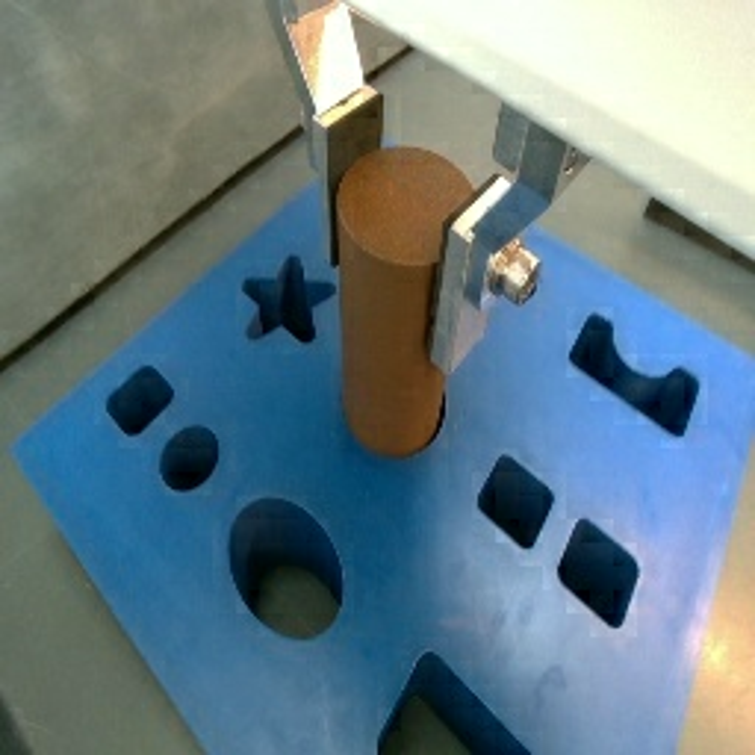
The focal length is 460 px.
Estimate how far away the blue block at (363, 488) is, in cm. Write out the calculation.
Physical size ≈ 26.1 cm
Endpoints: (34, 429), (722, 554)
Size in pixels = sqrt((722 - 34)^2 + (554 - 429)^2) = 699 px
Distance = focal length * physical size / size in pixels = 460 * 26.1 / 699 = 17.2 cm
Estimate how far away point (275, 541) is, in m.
0.191
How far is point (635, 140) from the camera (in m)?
0.065
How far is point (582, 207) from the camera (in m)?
0.340
